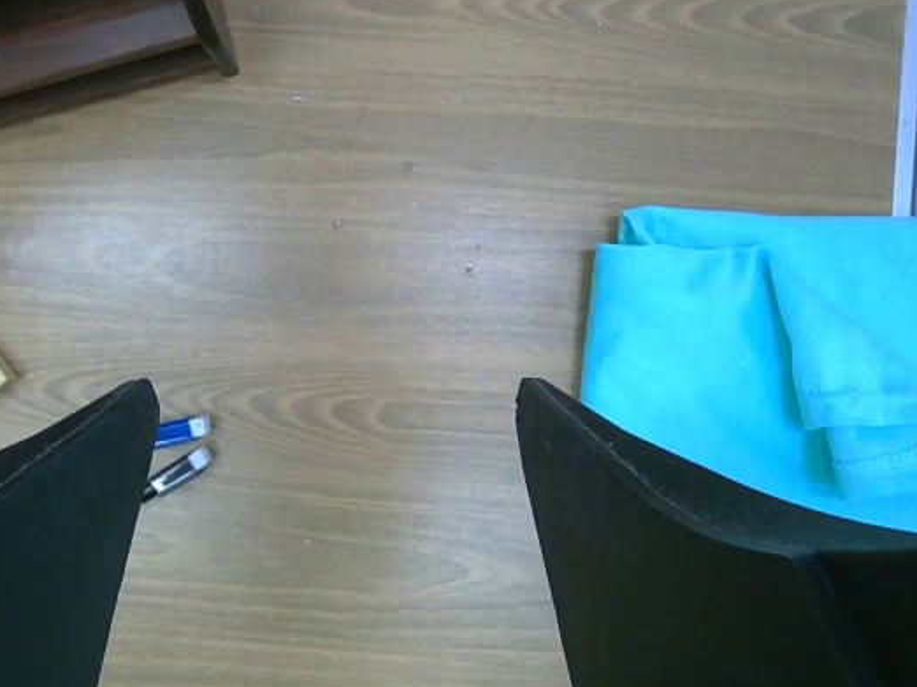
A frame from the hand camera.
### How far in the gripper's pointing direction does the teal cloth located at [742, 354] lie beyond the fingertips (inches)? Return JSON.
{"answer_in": 4.1}

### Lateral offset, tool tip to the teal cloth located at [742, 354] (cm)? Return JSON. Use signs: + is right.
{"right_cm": 18.3}

